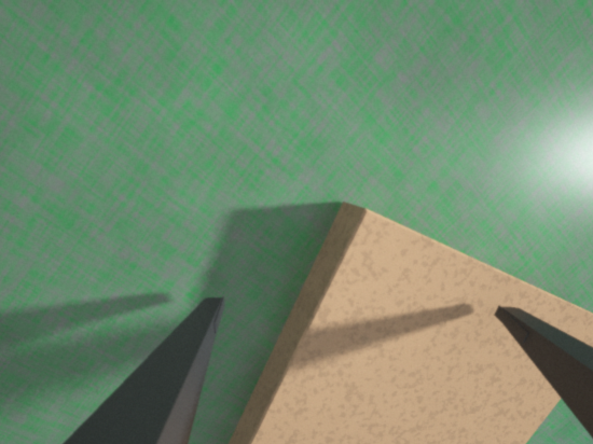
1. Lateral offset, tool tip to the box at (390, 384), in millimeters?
16 right
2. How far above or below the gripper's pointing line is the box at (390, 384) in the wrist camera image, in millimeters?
35 down
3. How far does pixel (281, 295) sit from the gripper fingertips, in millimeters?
34
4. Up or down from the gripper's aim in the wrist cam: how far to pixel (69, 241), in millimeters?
24 up
